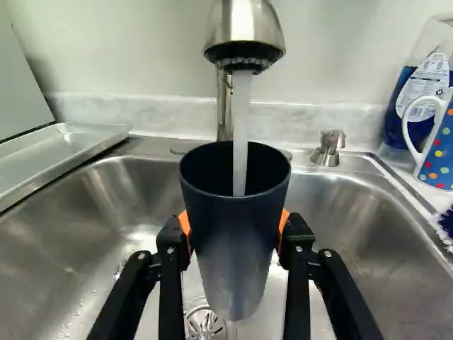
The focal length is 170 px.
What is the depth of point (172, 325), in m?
0.081
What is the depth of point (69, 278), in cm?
30.2
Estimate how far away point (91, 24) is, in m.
0.359
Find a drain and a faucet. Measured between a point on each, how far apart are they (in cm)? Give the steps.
Drain: at (203, 325), depth ≈ 30.0 cm
Faucet: at (326, 156), depth ≈ 31.7 cm
Difference in the image plane ≈ 37.9 cm
Depth difference = 31.7 - 30.0 = 1.7 cm
Total distance = √(difference in the image plane² + depth difference²) = √(37.9² + 1.7²) = 37.9 cm
